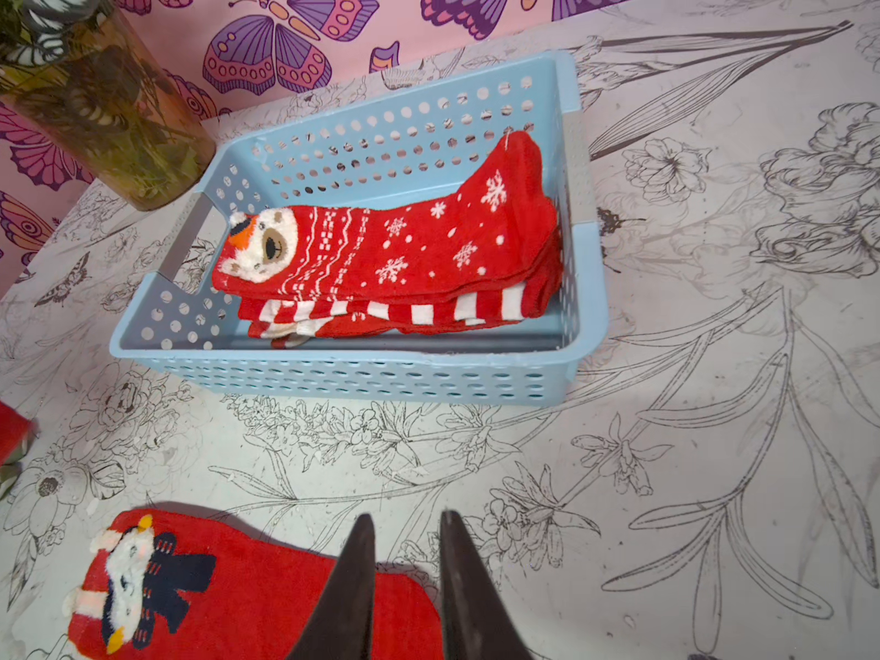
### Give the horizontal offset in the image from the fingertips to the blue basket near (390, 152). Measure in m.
0.016m to the left

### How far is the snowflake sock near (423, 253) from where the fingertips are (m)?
About 0.166m

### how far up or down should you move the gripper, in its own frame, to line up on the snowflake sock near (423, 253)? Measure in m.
0.021m up

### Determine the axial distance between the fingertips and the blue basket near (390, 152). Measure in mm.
About 285mm

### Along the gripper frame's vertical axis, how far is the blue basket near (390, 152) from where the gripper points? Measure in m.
0.068m up

